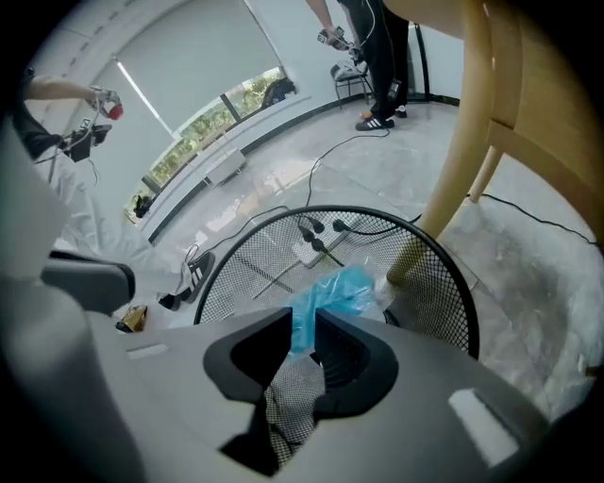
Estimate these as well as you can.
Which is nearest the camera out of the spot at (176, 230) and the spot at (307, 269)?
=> The spot at (307, 269).
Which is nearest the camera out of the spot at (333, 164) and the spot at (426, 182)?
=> The spot at (426, 182).
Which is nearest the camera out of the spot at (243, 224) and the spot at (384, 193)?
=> The spot at (384, 193).
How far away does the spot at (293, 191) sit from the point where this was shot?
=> Roughly 0.662 metres.
